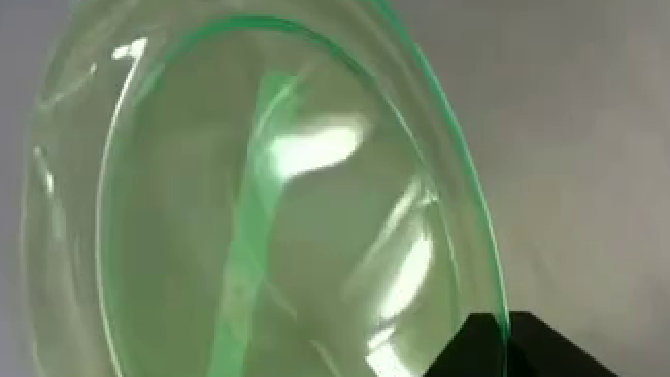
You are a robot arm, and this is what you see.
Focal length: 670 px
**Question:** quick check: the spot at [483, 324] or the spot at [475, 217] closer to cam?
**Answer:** the spot at [483, 324]

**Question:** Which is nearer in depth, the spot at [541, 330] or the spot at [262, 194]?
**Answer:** the spot at [541, 330]

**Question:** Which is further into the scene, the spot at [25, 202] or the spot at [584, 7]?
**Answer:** the spot at [25, 202]

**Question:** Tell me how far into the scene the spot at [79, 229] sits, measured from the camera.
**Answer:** 21.5 cm

